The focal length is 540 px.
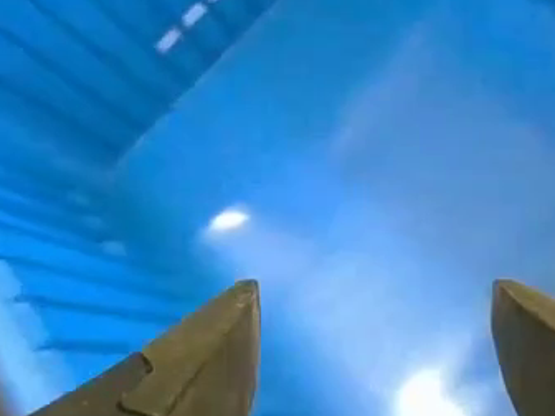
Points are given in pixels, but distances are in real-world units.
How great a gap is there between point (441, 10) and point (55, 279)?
366 mm

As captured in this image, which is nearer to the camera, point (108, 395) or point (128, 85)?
point (108, 395)

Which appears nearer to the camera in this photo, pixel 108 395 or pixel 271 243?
pixel 108 395

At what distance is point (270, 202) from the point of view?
46.8 cm

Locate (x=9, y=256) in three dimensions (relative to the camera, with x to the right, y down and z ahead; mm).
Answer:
(-148, 27, 317)

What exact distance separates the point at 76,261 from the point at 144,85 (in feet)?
0.661

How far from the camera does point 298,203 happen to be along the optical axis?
457 millimetres

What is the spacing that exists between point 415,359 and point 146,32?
13.60 inches

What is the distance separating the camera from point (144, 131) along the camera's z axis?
0.543m

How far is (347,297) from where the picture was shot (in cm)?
41.4

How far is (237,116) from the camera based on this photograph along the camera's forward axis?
509 mm

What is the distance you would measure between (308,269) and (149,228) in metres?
0.153

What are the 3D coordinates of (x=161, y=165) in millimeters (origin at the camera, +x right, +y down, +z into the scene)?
(-109, -40, 527)

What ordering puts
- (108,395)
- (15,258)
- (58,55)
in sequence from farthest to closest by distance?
(58,55) > (15,258) > (108,395)

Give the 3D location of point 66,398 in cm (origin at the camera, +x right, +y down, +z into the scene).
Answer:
(-2.5, 2.2, 6.6)

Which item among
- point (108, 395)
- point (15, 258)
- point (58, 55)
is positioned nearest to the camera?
point (108, 395)

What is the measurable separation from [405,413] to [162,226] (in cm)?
26.3

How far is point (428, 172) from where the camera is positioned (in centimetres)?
41.6

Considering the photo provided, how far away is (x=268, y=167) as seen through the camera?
47.9 centimetres

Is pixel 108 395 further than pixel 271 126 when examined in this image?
No

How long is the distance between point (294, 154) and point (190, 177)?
0.103 meters

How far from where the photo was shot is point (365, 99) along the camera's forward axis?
45.8cm

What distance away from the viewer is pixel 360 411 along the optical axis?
383 millimetres
